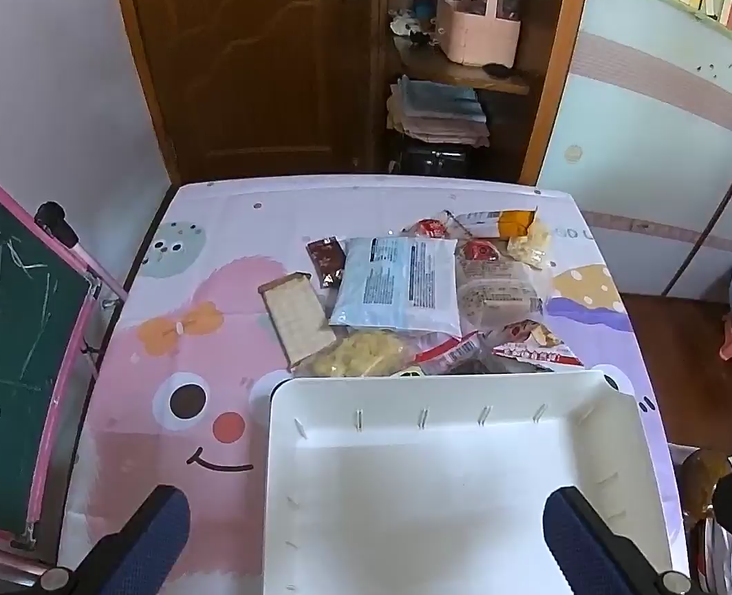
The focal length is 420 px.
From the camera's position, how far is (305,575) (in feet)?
0.965

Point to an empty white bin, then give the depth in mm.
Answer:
[629, 448], 306 mm

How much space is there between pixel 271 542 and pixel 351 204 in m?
0.471

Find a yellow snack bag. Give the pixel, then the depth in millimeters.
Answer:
[364, 352], 405 millimeters

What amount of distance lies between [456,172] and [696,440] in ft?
3.981

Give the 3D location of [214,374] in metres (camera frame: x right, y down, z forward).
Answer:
(-0.162, 0.079, 0.427)

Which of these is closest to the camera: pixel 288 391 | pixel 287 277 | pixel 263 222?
pixel 288 391

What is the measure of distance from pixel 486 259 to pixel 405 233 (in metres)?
0.115

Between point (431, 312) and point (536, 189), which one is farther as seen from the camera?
point (536, 189)

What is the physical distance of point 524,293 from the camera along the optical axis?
44.8 centimetres

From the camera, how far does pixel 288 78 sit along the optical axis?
1.382 metres

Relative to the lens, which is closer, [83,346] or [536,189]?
[536,189]

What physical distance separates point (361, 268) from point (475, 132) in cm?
94.5

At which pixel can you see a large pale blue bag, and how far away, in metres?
(399, 283), 0.447 metres

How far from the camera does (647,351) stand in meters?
1.278

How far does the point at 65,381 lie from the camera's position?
57.4cm

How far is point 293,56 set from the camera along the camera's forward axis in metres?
1.315

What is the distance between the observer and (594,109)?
2.863ft

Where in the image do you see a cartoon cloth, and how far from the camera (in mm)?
(186, 400), 407 mm

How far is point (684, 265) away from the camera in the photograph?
49.92 inches

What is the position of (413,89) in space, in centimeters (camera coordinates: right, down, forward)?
(15.8, -70.4, 129.9)

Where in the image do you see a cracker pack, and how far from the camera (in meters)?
(297, 317), 0.464 meters
